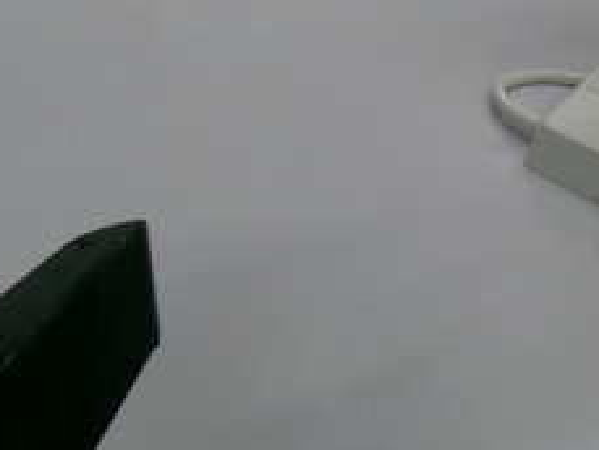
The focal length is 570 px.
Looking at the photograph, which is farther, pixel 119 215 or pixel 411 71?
pixel 411 71

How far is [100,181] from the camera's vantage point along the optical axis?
232mm

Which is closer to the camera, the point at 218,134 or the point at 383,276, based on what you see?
the point at 383,276

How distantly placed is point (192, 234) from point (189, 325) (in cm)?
4.1

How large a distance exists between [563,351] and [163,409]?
12.9cm

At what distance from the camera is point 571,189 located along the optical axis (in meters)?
0.244

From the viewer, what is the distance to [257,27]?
1.093ft

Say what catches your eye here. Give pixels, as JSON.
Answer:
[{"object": "short white cord", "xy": [506, 103]}]

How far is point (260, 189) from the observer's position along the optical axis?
0.235m

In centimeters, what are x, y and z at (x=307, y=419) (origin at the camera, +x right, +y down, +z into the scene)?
(0.3, 5.6, 16.6)

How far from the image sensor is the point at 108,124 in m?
0.259

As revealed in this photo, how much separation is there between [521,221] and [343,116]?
3.86 inches

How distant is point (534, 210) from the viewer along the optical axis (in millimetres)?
235

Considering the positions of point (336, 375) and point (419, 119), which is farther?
point (419, 119)

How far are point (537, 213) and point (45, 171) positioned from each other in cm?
20.3

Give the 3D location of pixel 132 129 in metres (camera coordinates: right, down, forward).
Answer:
(-0.074, -0.042, 0.257)

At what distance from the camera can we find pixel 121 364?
87mm

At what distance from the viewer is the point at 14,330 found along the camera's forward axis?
0.066m
